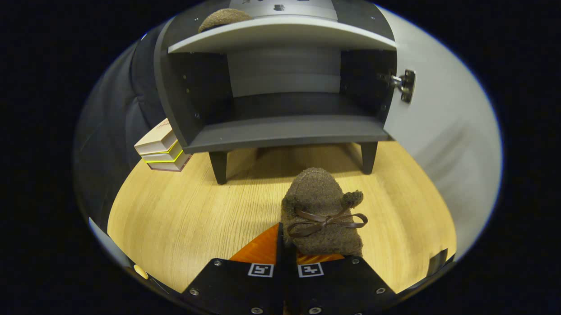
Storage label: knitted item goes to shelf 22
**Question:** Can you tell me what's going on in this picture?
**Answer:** A robot gripper is at a brown knitted item with a bow, in front of a small, open dark cabinet on a light wood-look surface, with a stack of pale blocks off to one side.

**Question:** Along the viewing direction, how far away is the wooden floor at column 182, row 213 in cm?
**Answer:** 21.3 cm

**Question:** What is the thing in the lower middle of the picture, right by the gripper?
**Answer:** It is a brown, fuzzy knitted item with a thin brown bow tied on it.

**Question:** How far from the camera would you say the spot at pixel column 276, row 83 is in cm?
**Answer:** 34.1 cm

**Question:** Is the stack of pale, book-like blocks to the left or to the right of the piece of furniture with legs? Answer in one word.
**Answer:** Left

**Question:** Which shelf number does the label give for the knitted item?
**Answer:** Shelf 22

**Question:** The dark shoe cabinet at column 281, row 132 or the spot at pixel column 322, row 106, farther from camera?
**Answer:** the spot at pixel column 322, row 106

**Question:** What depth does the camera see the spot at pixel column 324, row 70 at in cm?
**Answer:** 31.8 cm

